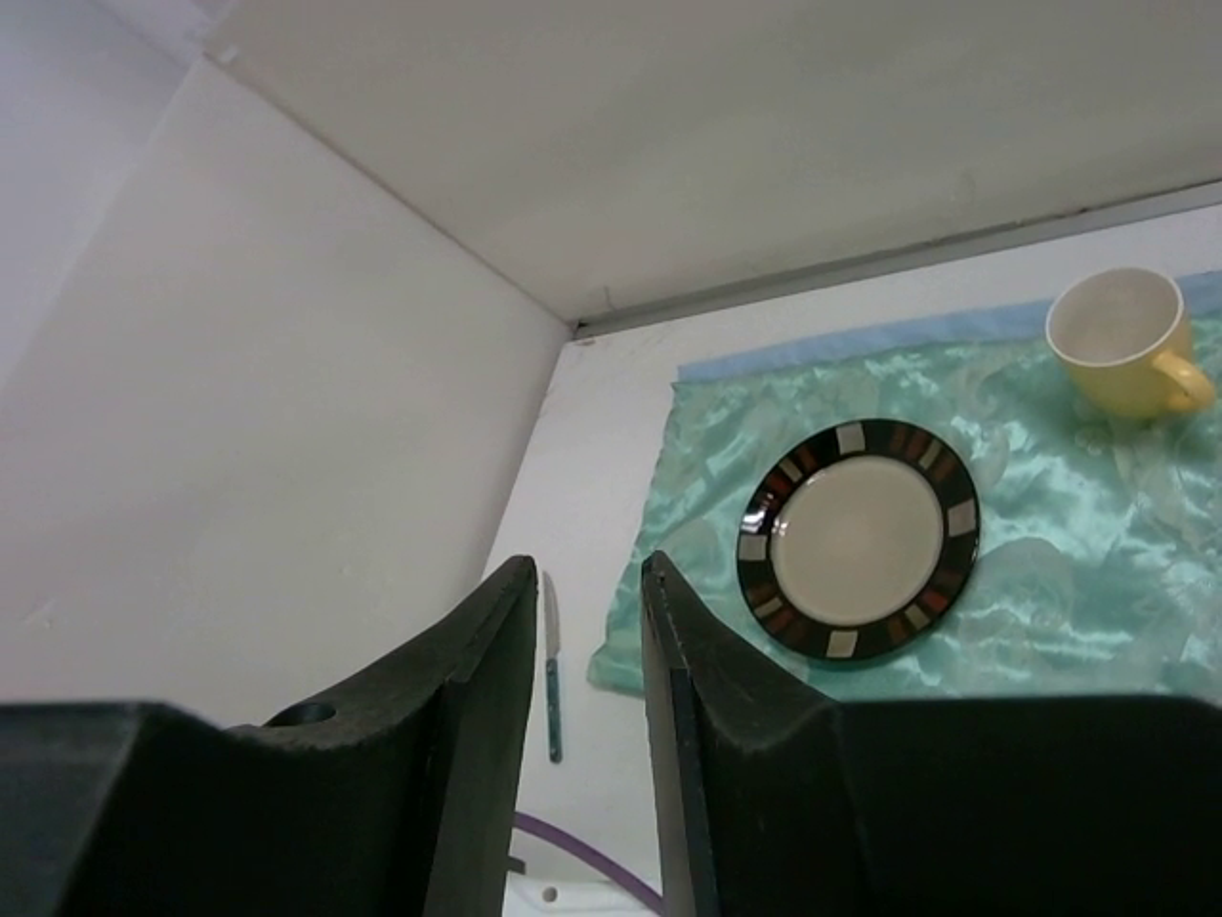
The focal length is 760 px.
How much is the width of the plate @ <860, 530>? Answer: Close to 21.9 centimeters.
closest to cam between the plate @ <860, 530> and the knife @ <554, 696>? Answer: The plate is closest.
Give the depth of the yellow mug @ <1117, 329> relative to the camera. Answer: I'd say 52.8 centimeters.
